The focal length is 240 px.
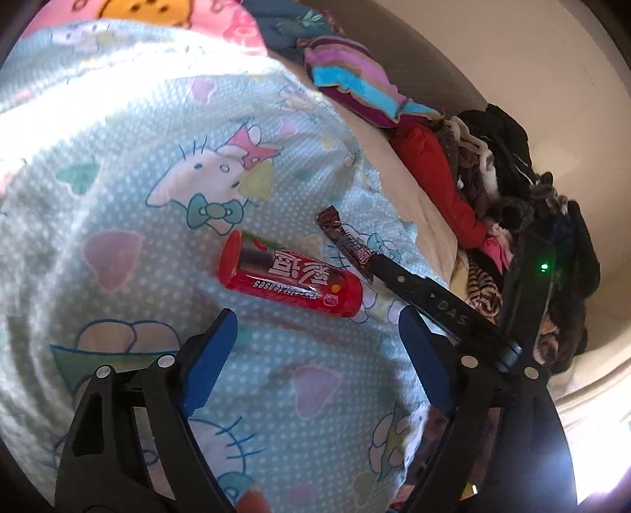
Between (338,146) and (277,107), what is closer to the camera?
(277,107)

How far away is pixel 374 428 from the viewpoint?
13.6cm

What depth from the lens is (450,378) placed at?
6.2 cm

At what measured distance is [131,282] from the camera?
91 mm

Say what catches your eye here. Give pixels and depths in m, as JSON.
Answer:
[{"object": "red candy tube", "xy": [289, 276], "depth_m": 0.127}, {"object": "brown wrapper", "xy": [344, 240], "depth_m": 0.220}, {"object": "light-blue cartoon blanket", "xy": [158, 198], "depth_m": 0.117}]

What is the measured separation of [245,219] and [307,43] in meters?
0.656

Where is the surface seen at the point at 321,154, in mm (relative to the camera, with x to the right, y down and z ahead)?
(7, -113, 269)

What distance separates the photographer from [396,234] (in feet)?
0.984

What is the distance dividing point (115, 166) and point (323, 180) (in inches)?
7.57

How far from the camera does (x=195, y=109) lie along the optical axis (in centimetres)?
16.4

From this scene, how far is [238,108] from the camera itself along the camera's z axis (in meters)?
0.199

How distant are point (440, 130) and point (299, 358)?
85.5 centimetres

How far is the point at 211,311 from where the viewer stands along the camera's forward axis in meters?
0.114

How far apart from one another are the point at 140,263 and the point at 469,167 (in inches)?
37.55

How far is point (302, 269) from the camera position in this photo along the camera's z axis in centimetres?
13.4

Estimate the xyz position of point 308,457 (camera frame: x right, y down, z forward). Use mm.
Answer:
(-3, 114, 99)

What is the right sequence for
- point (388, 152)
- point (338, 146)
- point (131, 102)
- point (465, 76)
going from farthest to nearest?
point (465, 76) → point (388, 152) → point (338, 146) → point (131, 102)

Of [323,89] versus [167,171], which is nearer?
[167,171]
